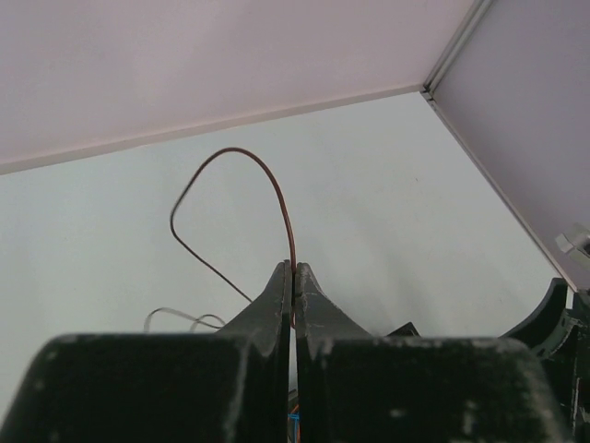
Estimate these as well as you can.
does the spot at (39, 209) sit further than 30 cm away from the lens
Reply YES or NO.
YES

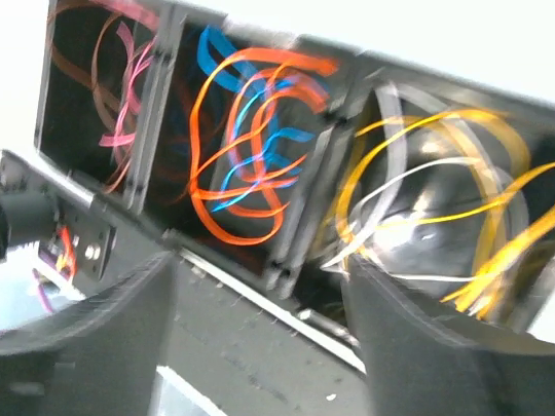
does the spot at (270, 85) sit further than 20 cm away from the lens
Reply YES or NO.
YES

